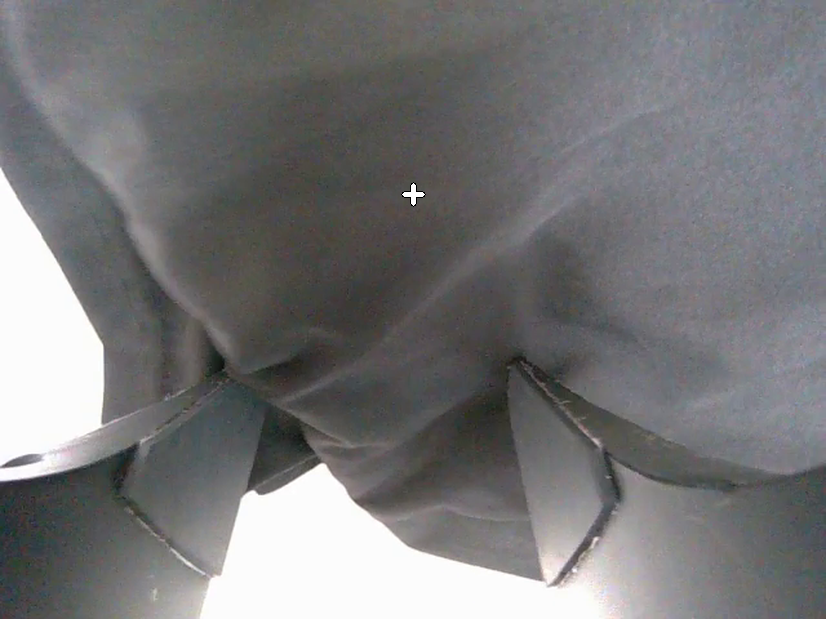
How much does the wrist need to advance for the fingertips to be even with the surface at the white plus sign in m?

0.008 m

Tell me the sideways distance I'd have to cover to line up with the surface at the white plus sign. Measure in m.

0.008 m right

